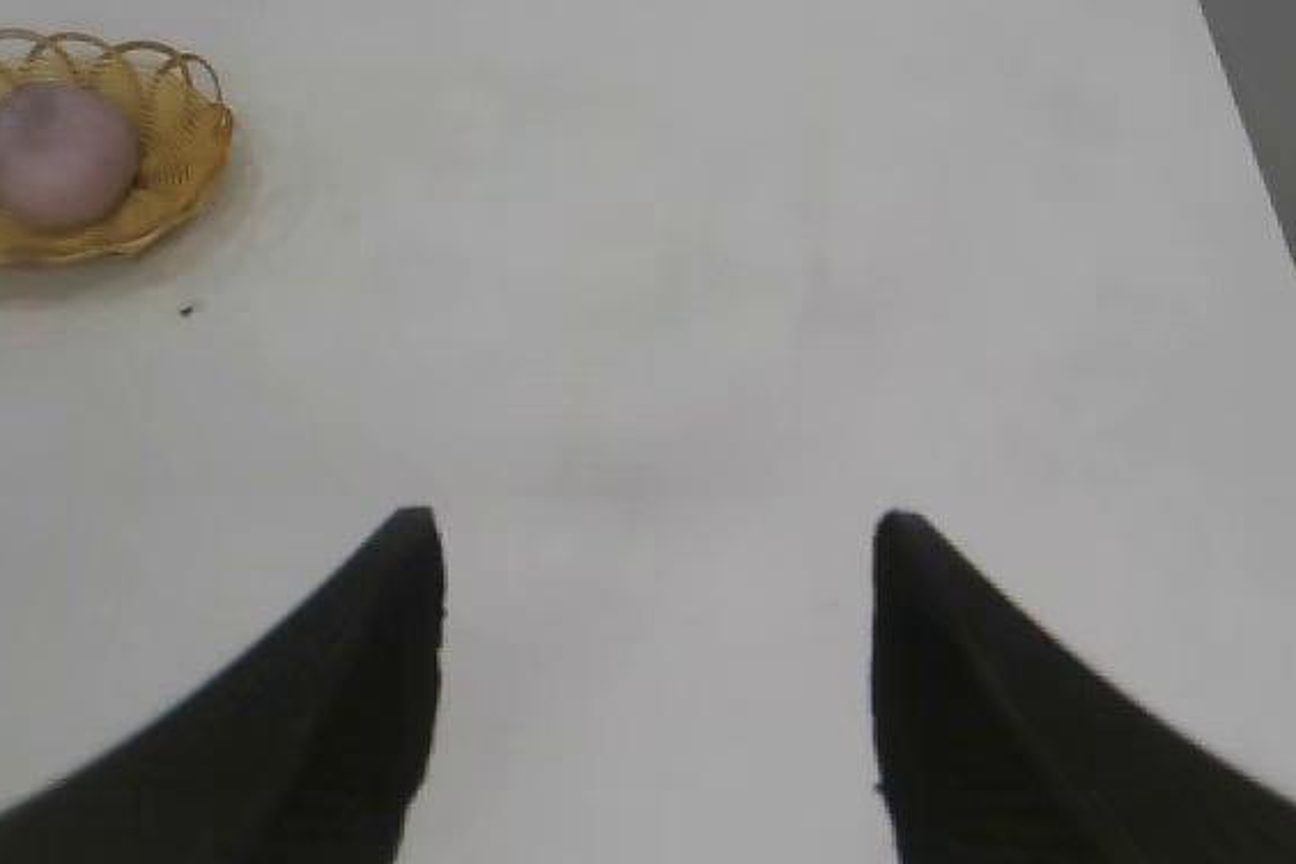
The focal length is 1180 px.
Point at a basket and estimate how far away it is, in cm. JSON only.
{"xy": [180, 141], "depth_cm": 52.9}
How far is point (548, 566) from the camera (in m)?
0.435
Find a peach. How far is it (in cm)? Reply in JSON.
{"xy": [60, 150], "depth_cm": 48.7}
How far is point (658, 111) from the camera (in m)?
0.566
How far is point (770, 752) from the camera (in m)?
0.399
